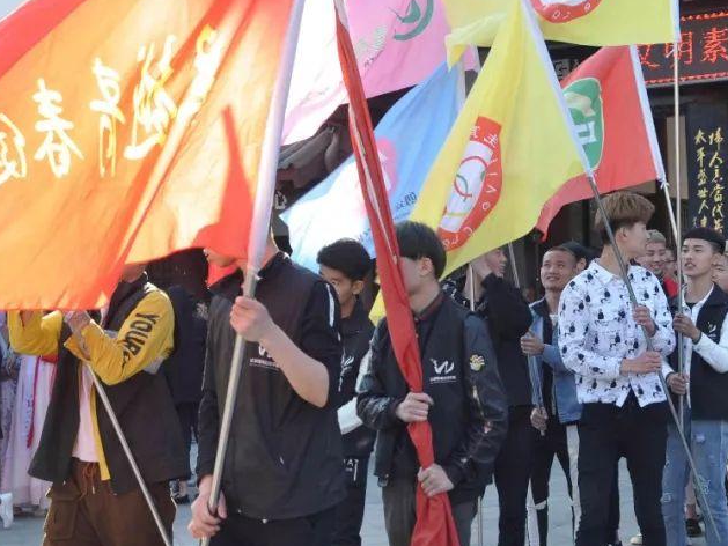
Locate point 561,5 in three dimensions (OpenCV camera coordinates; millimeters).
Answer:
(1136, -1540, 8029)

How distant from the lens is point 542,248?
18050mm

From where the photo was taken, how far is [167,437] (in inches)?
205

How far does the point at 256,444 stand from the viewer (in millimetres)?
4607

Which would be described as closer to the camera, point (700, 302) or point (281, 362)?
point (281, 362)

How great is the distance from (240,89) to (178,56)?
0.21 m

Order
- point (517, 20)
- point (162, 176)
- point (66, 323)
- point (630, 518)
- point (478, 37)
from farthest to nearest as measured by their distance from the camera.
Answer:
1. point (630, 518)
2. point (478, 37)
3. point (517, 20)
4. point (66, 323)
5. point (162, 176)

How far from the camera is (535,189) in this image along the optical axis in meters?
6.57

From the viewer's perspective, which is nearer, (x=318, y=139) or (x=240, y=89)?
(x=240, y=89)

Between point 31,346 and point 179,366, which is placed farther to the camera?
point 179,366

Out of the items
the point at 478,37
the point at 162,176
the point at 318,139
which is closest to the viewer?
the point at 162,176

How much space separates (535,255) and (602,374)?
11493 mm

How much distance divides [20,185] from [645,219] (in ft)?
12.1

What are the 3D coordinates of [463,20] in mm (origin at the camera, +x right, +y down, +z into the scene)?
(601, -1528, 8475)

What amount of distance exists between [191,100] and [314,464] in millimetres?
1259

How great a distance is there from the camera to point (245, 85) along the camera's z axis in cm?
430

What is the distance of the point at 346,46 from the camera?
15.4 feet

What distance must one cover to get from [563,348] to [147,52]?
10.2 ft

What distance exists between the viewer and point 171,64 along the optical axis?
4.25 m

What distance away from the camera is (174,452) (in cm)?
519

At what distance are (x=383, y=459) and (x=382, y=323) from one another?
0.58 meters

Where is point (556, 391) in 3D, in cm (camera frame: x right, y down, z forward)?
(111, 68, 808)

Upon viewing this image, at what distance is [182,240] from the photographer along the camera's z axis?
13.6 ft
